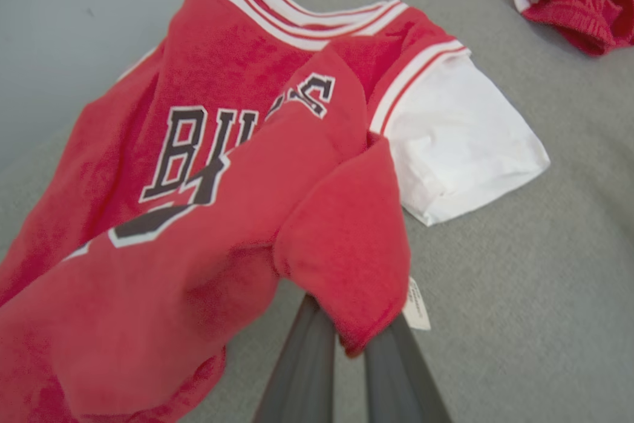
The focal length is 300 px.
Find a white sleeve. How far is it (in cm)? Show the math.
Pixel: (466, 148)
Edges: (407, 88), (492, 200)
Span in the image = √((492 - 407)² + (200 - 88)²) = 141 px
Physical span ≈ 9.7 cm
Depth = focal length · physical span / span in the image = 300 · 9.7 / 141 = 20.6 cm
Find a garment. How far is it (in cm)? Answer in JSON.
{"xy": [606, 18], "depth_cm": 24.5}
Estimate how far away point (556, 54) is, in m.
0.27
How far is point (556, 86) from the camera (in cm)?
25.2
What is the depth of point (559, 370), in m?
0.18
